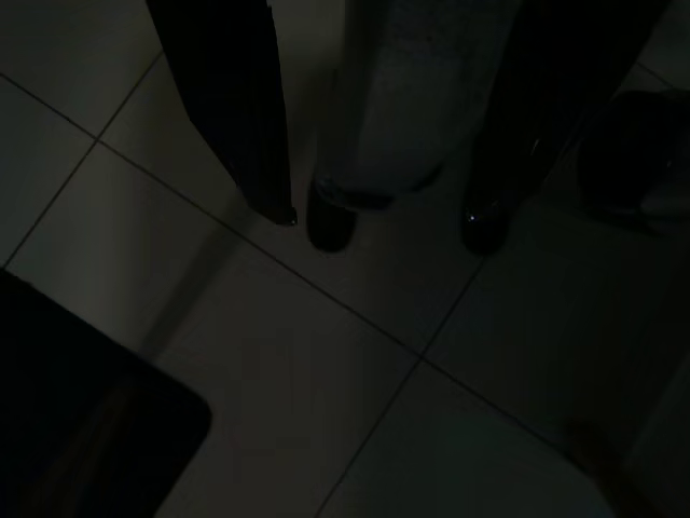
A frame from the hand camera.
Report the depth value at point (312, 284).
[1] 66.2 centimeters
[2] 108.1 centimeters
1
Report the depth value at point (263, 234).
[1] 66.1 centimeters
[2] 39.0 centimeters
1
Report the depth value at point (567, 437).
[1] 35.4 centimeters
[2] 65.3 centimeters
[3] 10.4 centimeters
[4] 19.2 centimeters
2
Report the depth value at point (484, 271).
[1] 109.6 centimeters
[2] 67.6 centimeters
[3] 177.7 centimeters
[4] 41.7 centimeters
2
Report the depth value at point (169, 266).
[1] 65.4 centimeters
[2] 98.9 centimeters
1
Report the depth value at point (184, 321).
[1] 114.1 centimeters
[2] 349.6 centimeters
[3] 199.7 centimeters
[4] 65.2 centimeters
4
